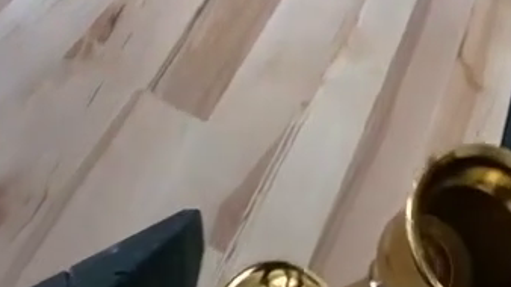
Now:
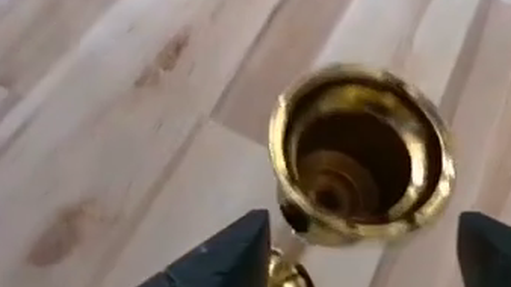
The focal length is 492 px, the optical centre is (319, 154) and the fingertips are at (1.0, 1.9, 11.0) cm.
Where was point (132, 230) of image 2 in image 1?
[60, 210]
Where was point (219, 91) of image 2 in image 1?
[158, 64]
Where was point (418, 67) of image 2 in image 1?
[363, 44]
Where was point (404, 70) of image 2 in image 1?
[348, 47]
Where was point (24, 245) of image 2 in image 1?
out of view
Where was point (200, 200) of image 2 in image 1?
[135, 178]
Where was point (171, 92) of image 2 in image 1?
[105, 65]
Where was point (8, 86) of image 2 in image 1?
out of view
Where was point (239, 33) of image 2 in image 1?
[180, 4]
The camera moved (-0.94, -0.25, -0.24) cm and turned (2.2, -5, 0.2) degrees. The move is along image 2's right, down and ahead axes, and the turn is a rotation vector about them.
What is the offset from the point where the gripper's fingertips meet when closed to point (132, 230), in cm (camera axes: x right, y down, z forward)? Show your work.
Match in image 1: (60, 210)
Lens distortion: small, but there's too little parallax to triangulate reliably
Estimated depth ≈ 25.9 cm
Right of the camera = (x − centre x) × depth / focal length = (132 − 319) × 25.9 / 492 = -9.8 cm
Down from the camera = (y − centre y) × depth / focal length = (230 − 154) × 25.9 / 492 = 4.0 cm
From the fingertips = (right, down, depth) − fingertips = (-9.8, 4.0, 25.9) − (1.0, 1.9, 11.0) = (-10.8, 2.1, 14.9) cm
Between the fingers? no
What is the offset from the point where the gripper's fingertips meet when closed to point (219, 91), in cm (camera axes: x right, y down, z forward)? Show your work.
Match in image 1: (158, 64)
Lens distortion: small, but there's too little parallax to triangulate reliably
Estimated depth ≈ 30.8 cm
Right of the camera = (x − centre x) × depth / focal length = (219 − 319) × 30.8 / 492 = -6.3 cm
Down from the camera = (y − centre y) × depth / focal length = (91 − 154) × 30.8 / 492 = -3.9 cm
From the fingertips = (right, down, depth) − fingertips = (-6.3, -3.9, 30.8) − (1.0, 1.9, 11.0) = (-7.3, -5.8, 19.8) cm
Between the fingers? no
